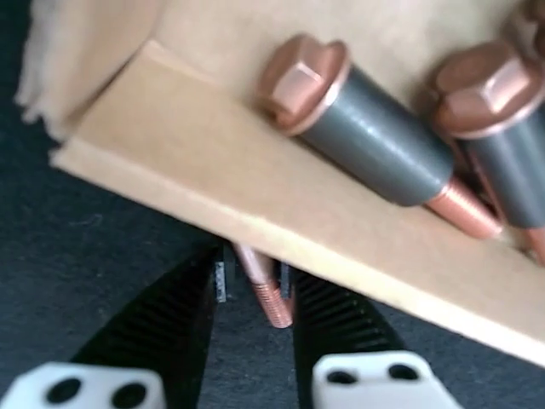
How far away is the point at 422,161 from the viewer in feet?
0.32

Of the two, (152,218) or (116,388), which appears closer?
(116,388)

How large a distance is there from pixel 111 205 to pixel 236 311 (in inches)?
2.45

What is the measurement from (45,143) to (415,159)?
0.10 meters

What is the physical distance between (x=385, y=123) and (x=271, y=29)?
3.9cm

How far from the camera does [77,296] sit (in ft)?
0.45

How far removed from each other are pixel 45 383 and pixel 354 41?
0.344 ft

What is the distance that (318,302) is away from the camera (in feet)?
0.32

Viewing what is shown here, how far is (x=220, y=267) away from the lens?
0.399 feet

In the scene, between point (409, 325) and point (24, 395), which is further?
point (409, 325)

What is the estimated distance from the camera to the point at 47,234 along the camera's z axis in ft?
0.41

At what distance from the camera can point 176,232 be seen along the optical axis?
125mm

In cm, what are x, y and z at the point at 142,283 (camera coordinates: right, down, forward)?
(-4.2, 3.0, 13.5)

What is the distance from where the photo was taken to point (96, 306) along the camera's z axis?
0.457ft

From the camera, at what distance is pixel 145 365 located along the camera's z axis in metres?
0.08

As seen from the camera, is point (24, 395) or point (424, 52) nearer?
point (24, 395)

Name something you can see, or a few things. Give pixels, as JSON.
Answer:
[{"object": "copper bolt", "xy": [266, 294]}]

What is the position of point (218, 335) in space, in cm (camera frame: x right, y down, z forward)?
(-1.8, 5.5, 15.5)
